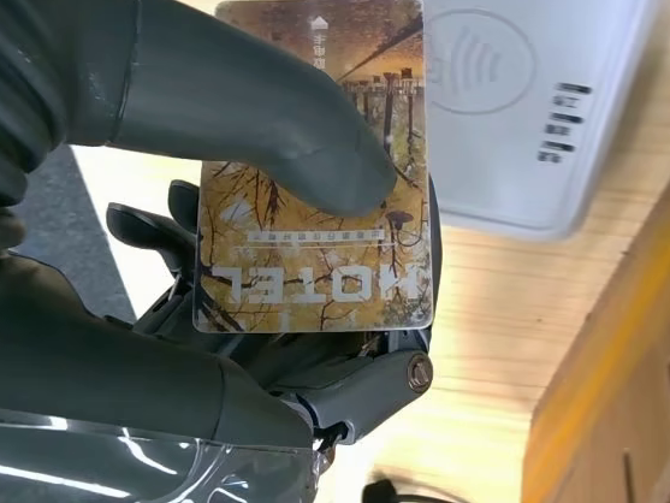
> How far is pixel (515, 35) from pixel (528, 163)? Use cm.
Roughly 4.1 cm
> What's the distance to pixel (241, 313) from the camera position? Use cm.
Roughly 12.3 cm
> So how far is pixel (444, 114) from pixel (241, 313)? Use cm.
Roughly 9.7 cm
> is pixel (444, 114) closer than 8 cm to the camera
(Y/N)
N
> Can you tell how far pixel (515, 35) is from the camera? Use cm.
Roughly 15.4 cm
> Is pixel (528, 163) less than 29 cm away from where the picture was taken? (Y/N)
Y
